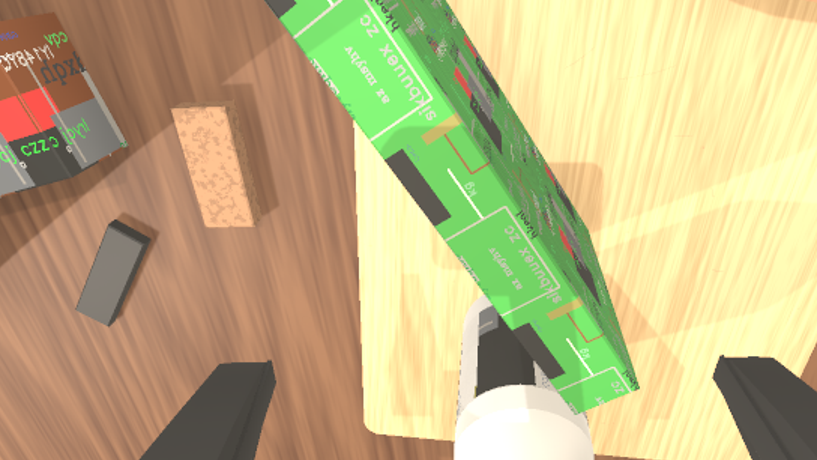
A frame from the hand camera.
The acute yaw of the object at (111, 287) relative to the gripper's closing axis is 56 degrees.
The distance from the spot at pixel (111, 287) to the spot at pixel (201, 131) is 4.8 inches.
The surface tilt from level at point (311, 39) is 0 degrees.
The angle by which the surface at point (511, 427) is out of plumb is 32 degrees.
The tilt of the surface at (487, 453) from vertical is 32 degrees.
